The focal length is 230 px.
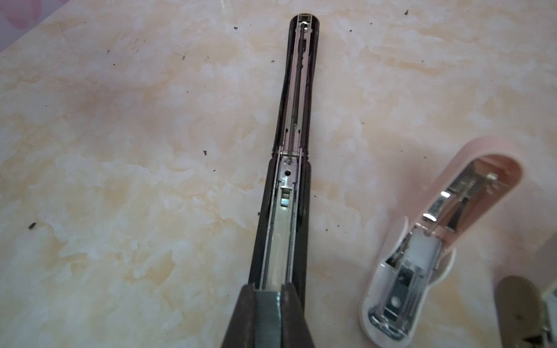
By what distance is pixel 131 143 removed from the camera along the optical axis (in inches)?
7.71

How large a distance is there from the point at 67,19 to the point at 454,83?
1.481 feet

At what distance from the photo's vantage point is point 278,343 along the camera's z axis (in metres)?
0.078

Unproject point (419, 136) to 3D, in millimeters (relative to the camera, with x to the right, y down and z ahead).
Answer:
(110, -28, 187)

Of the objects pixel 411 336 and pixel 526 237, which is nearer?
pixel 411 336

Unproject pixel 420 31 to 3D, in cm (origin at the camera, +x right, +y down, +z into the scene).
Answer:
(14.3, -13.5, 23.7)

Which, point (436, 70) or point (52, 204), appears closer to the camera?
point (52, 204)

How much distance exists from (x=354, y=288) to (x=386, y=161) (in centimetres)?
8.9

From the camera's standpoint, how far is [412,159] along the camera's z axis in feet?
0.587

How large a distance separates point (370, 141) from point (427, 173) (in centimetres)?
4.5

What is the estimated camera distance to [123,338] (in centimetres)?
13.7

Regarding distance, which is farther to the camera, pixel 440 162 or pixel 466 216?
pixel 440 162

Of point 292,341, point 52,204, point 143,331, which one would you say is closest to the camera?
point 292,341

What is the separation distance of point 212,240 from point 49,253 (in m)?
0.120

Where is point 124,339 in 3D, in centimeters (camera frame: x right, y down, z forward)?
(-9.3, 9.4, 13.7)

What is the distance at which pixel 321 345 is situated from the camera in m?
0.134

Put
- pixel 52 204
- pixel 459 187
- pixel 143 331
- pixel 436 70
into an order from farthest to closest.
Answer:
pixel 436 70 > pixel 52 204 > pixel 143 331 > pixel 459 187

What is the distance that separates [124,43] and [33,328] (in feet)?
0.859

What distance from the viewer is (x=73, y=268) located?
0.155m

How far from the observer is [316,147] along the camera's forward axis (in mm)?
187

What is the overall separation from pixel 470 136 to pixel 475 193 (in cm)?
10.0

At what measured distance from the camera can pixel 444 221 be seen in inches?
5.01

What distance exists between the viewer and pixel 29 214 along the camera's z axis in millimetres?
172
